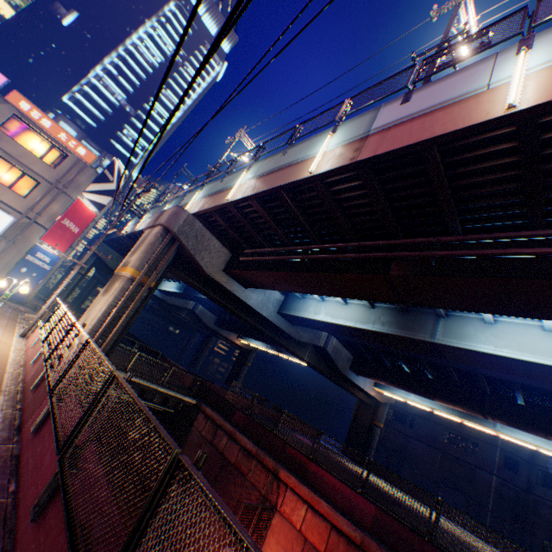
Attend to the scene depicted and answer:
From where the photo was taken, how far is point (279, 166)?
11.1 m

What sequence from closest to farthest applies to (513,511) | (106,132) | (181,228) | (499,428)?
1. (181,228)
2. (499,428)
3. (513,511)
4. (106,132)

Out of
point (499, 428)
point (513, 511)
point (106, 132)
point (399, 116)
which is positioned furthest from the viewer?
point (106, 132)

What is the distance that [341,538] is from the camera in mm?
9992

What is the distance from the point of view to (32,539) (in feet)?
10.6

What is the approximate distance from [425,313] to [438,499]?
715 cm

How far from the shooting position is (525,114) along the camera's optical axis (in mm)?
5141

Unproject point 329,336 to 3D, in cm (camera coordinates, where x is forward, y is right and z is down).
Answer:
(2447, 478, 539)

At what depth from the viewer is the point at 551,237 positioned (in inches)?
257

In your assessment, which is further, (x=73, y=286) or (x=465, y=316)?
(x=73, y=286)

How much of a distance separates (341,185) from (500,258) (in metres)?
4.87

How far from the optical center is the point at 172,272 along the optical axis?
17.3 metres

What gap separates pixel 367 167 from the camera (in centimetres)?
798

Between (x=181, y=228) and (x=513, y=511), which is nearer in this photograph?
(x=181, y=228)

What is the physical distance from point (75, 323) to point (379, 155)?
9.16 metres

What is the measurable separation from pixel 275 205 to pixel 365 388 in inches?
944

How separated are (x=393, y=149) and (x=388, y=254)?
339 cm

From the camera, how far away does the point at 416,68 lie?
8.34 m

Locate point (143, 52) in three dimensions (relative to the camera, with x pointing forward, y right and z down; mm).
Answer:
(50312, -24134, -40800)

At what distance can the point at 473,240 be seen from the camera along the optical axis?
25.0 feet

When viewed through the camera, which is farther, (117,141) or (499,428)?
(117,141)

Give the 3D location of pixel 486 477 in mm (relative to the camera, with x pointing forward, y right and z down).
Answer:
(31438, 24020, 22940)

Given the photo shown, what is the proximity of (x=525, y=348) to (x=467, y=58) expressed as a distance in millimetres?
9775
